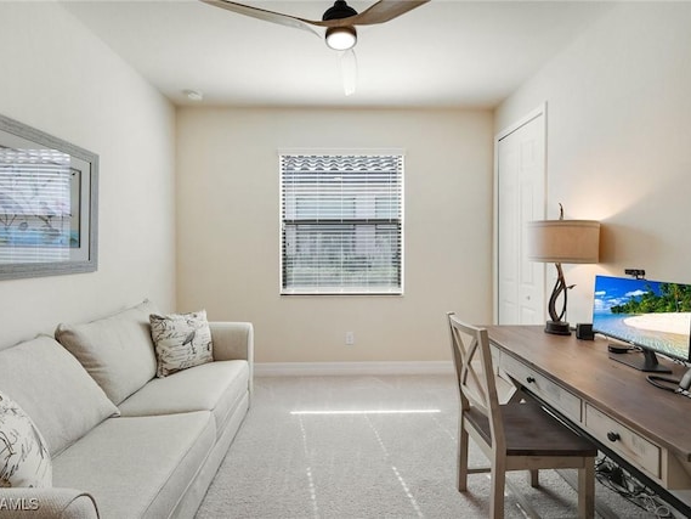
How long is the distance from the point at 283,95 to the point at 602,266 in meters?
2.79

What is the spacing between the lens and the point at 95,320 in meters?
2.54

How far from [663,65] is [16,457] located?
301cm

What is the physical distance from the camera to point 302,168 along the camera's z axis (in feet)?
13.0

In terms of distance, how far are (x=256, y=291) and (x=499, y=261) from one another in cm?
234

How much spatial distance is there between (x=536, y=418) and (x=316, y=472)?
1184 mm

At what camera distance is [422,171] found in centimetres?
395

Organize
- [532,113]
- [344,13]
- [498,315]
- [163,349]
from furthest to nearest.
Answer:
[498,315], [532,113], [163,349], [344,13]

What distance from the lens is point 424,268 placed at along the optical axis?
3.97 meters

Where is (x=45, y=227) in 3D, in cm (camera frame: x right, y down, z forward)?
(-156, -16, 211)

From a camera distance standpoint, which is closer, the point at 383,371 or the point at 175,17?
the point at 175,17

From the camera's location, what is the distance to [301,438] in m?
2.64

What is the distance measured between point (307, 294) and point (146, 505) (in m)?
2.71

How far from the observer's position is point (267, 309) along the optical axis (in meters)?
3.93

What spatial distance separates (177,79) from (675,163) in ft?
10.9

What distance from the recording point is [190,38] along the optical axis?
8.54 ft

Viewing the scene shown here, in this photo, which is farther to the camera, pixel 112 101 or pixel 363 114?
pixel 363 114

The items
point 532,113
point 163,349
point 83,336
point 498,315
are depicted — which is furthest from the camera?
point 498,315

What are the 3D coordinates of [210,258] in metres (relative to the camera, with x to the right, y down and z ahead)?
(-1.30, -0.01, 3.91)

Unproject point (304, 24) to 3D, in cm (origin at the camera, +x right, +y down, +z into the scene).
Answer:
(-18, -102, 176)

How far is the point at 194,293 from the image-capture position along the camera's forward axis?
391 centimetres

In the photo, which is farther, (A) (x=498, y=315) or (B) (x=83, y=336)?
(A) (x=498, y=315)

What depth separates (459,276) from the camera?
4.00 metres
